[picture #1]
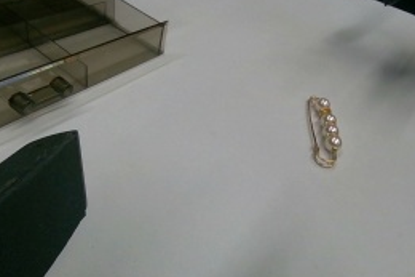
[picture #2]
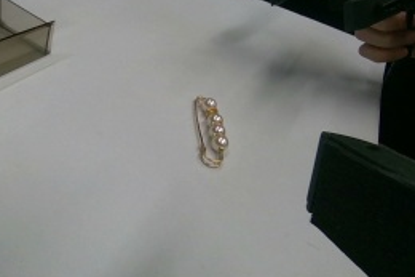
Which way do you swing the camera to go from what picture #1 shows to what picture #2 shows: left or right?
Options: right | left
right
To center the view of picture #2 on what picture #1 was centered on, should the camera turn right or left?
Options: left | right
left
